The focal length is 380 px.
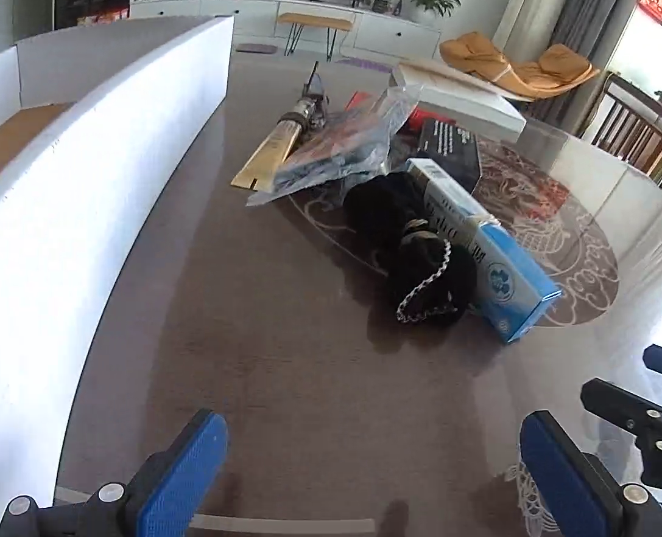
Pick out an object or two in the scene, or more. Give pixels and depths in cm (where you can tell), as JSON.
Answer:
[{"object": "black box", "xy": [450, 144], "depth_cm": 31.7}, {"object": "clear plastic bag", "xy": [337, 144]}, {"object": "flat white box", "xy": [459, 95], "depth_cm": 50.4}, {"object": "long white open box", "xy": [75, 205], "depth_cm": 13.7}, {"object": "dark round table", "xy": [282, 387], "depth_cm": 16.9}, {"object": "blue carton", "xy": [492, 259], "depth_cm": 20.8}]

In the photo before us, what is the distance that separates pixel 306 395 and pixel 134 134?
0.565 ft

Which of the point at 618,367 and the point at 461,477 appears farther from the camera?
the point at 618,367

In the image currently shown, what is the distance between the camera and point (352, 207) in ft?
0.78

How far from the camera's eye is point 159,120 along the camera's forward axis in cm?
21.9

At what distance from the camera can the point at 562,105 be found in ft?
7.10

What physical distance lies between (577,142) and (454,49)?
1674 mm

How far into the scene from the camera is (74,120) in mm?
122

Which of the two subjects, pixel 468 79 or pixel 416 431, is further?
pixel 468 79

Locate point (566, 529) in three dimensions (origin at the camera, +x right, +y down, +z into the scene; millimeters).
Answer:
(55, 61, 60)

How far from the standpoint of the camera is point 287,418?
0.16m

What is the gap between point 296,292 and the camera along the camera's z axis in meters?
0.21

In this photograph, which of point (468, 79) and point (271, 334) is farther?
point (468, 79)

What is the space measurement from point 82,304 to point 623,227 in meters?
0.57

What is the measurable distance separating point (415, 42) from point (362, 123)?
9.107ft

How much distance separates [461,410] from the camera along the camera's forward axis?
6.87 inches

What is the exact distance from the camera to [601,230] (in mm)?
360

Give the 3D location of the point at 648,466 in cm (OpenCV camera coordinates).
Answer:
(13.0, 7.8, 9.6)
